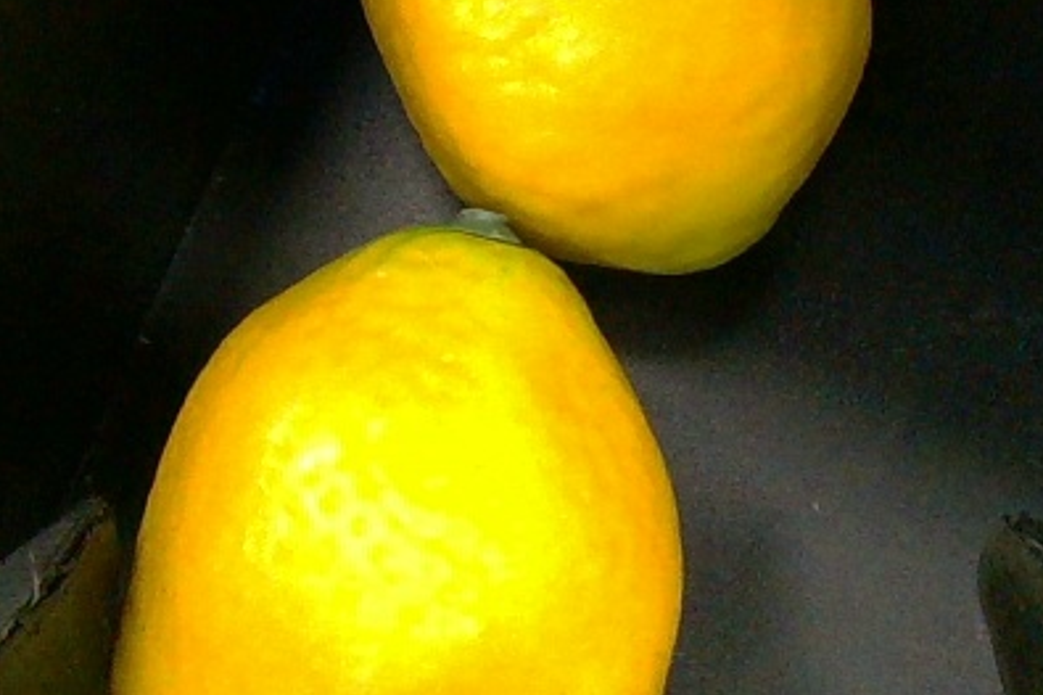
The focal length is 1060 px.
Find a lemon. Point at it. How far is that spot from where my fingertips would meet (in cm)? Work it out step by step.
Where the fingertips would meet: pixel (545, 545), depth ≈ 10.0 cm
Lemon: pixel (394, 646), depth ≈ 8.3 cm
Forward = object depth − fingertip depth = 8.3 − 10.0 = -1.7 cm
Right of the fingertips ≈ -1.3 cm
Down from the fingertips ≈ 0.4 cm
Total distance = √(forward² + right² + down²) = √((-1.7)² + (-1.3)² + 0.4²) = 2.2 cm
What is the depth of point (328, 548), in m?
0.085
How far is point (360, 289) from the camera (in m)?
0.099
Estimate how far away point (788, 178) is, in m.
0.113
